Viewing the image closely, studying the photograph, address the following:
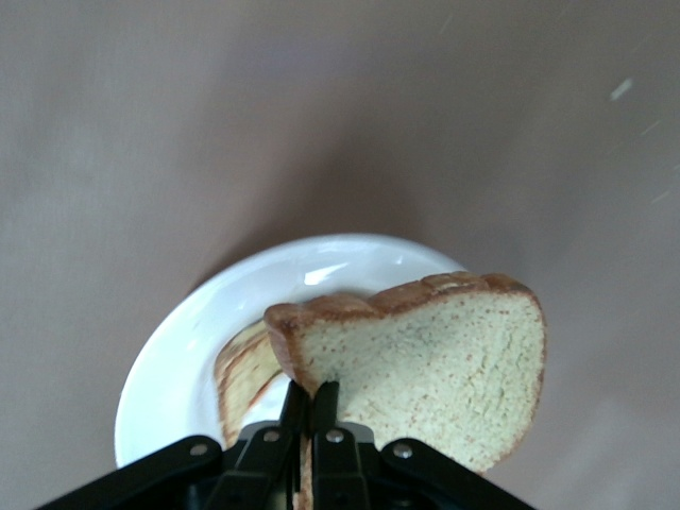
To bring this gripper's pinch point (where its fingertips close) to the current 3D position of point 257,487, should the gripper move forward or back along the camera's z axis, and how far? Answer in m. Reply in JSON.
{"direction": "back", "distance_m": 0.074}

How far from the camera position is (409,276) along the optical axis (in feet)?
0.714

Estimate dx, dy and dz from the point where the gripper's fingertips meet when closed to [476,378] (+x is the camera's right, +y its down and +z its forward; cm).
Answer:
(6.7, -0.8, 0.9)

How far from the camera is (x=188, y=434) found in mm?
226

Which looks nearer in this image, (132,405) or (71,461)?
(132,405)

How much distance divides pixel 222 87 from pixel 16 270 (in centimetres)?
13.6

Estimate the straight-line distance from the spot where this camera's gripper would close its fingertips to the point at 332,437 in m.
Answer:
0.048

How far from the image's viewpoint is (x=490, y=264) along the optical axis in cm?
26.6

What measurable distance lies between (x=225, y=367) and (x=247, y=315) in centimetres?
3.0

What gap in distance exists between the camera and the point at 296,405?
0.139 m

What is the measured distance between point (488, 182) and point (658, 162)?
0.127 metres

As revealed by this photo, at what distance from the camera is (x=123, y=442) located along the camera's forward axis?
0.203m

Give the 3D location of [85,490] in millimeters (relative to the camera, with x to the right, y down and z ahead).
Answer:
(-60, 54, 94)

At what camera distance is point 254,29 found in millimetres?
193

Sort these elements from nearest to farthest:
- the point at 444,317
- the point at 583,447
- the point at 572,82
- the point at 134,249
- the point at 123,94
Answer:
the point at 444,317 < the point at 123,94 < the point at 134,249 < the point at 572,82 < the point at 583,447

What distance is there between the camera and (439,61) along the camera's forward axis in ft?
0.714

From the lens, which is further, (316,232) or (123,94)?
(316,232)

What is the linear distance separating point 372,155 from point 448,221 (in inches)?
2.51

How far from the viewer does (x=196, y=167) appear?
206 mm

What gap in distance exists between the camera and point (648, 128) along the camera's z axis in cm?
26.2

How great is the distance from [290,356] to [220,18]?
15.7 centimetres

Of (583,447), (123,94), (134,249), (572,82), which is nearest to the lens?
(123,94)

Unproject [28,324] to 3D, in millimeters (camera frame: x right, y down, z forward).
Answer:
(-163, 35, 211)

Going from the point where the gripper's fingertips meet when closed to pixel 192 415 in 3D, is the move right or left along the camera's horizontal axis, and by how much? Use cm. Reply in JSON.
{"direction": "left", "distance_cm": 7.1}

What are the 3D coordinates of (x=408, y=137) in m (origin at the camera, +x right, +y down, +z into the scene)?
(0.036, -0.066, 0.227)

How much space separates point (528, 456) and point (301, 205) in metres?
0.281
